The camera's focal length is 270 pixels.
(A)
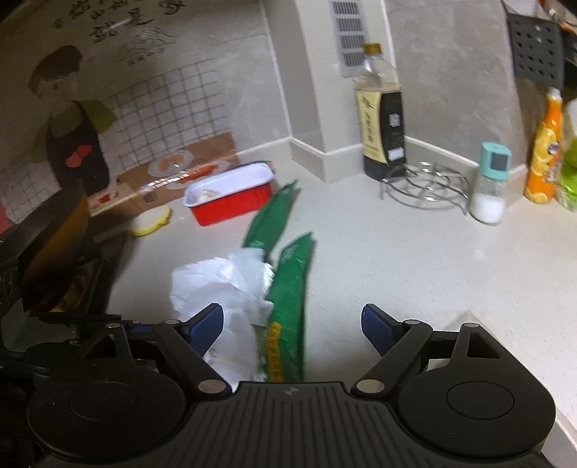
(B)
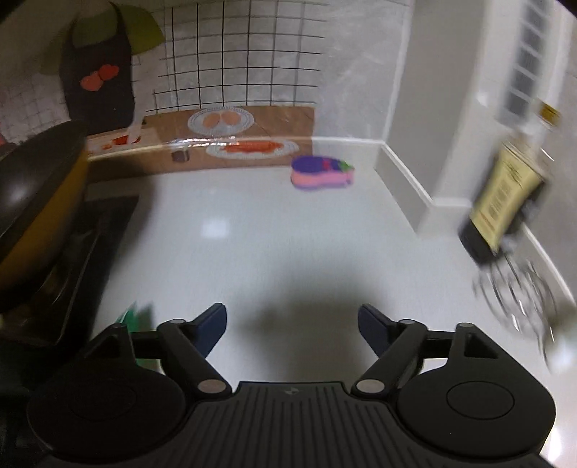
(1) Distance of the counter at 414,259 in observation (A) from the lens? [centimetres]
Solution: 32.2cm
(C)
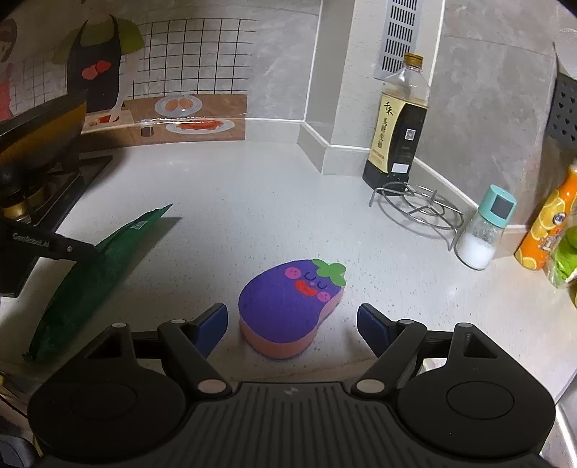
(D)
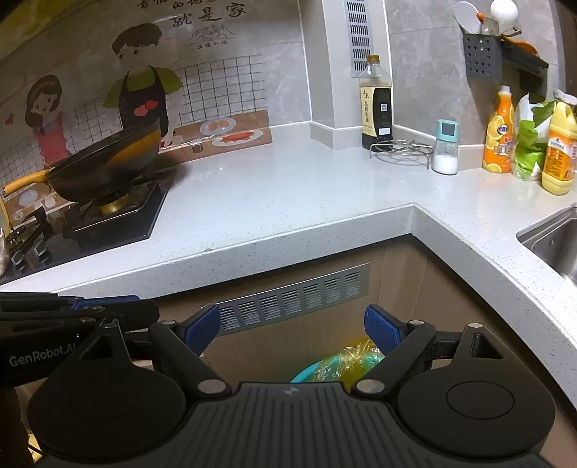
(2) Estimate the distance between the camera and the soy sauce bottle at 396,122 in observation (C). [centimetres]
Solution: 39.8cm
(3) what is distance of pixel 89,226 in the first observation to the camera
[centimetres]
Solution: 38.1cm
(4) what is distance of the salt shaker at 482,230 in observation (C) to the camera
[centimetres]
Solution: 30.7cm
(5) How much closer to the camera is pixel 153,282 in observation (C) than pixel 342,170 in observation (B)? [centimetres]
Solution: 20.3cm
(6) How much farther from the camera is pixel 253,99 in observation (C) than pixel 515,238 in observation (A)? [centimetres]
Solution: 28.8cm
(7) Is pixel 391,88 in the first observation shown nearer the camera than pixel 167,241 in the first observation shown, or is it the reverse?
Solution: pixel 391,88 in the first observation shown
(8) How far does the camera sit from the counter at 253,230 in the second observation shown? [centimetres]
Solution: 37.7cm
